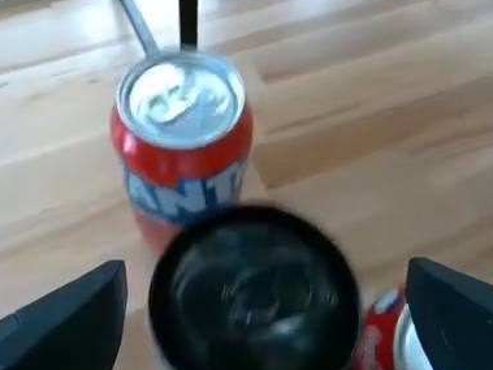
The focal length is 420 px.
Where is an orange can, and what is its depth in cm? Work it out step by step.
Position in the image: (182, 134)
Edges: (120, 161), (252, 125)
Size in pixels = √((252 - 120)² + (161 - 125)²) = 137 px
True size ≈ 6.0 cm
Depth = focal length · true size / size in pixels = 420 · 6.0 / 137 = 18.4 cm
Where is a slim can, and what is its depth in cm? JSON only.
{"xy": [256, 308], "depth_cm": 10.7}
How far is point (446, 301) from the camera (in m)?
0.088
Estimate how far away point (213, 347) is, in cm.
10.3
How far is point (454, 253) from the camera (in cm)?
29.0
